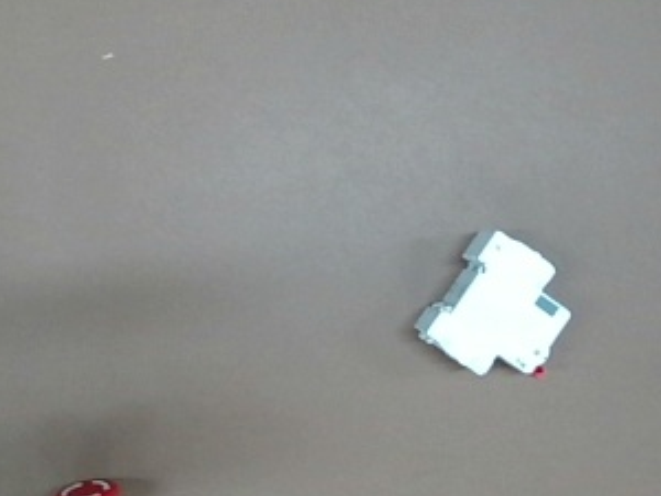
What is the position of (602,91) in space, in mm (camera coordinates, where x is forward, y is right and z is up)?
(533, 168, 96)

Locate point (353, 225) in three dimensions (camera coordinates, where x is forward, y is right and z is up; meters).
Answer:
(0.517, 0.014, 0.013)

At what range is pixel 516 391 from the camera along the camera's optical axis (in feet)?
1.747

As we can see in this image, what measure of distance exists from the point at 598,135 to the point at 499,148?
0.064 metres

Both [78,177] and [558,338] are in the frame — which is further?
[558,338]

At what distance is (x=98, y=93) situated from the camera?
497 millimetres

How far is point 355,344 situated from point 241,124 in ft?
0.489

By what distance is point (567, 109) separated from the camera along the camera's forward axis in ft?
1.742

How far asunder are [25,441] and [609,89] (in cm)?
41.4

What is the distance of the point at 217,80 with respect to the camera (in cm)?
50.5

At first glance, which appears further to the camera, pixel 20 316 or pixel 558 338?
pixel 558 338

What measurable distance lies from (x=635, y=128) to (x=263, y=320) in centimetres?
26.0

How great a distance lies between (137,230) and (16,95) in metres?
0.103

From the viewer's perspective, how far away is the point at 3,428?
49.4cm

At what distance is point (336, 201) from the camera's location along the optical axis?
1.691 ft

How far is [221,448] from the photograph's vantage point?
51.1 centimetres

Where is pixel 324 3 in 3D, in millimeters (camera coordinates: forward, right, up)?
(511, -4, 144)

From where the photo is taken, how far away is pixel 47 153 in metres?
0.494

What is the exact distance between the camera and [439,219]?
0.524m

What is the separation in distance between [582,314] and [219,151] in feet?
0.808
